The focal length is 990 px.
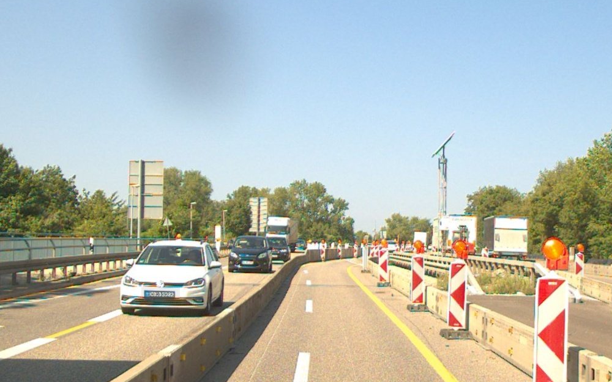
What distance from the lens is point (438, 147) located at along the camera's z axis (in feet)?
161

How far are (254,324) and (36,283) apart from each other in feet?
39.9

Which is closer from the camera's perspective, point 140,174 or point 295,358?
point 295,358

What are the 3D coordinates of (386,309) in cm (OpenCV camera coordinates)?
(179, 252, 2189)

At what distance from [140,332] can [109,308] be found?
517cm

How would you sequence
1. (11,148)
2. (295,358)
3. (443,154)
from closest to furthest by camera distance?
1. (295,358)
2. (443,154)
3. (11,148)

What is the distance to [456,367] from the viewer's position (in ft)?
39.1

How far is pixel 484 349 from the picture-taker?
13.9 m

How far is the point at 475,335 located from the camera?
15.9 metres

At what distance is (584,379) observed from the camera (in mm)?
9092

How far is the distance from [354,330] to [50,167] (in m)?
67.1

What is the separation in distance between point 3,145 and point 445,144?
26.3 metres

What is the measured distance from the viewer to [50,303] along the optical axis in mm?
22513

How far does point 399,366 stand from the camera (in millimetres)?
12008

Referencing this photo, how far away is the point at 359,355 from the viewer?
1319 centimetres

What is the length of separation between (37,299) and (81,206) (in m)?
52.8

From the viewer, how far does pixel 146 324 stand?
57.3 ft

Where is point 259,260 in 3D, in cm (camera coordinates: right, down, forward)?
(-206, 296, 4433)

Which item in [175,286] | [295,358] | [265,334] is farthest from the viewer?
[175,286]

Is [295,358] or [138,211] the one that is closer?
[295,358]

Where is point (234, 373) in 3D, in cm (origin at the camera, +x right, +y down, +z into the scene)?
(-82, 198, 1124)

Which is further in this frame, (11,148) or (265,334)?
(11,148)

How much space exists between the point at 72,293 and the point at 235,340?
538 inches
